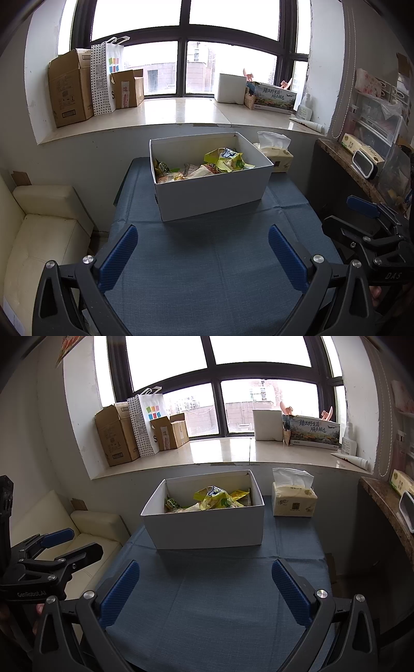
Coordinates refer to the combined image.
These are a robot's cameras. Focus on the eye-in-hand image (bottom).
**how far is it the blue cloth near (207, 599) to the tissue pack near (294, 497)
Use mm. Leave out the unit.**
349

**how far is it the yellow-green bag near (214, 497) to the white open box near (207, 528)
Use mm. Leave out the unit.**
73

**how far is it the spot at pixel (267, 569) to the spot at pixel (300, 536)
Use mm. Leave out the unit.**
145

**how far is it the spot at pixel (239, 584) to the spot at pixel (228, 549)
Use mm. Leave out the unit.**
102

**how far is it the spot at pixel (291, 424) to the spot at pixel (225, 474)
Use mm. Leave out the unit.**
493

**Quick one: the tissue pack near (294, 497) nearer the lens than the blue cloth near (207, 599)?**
No.

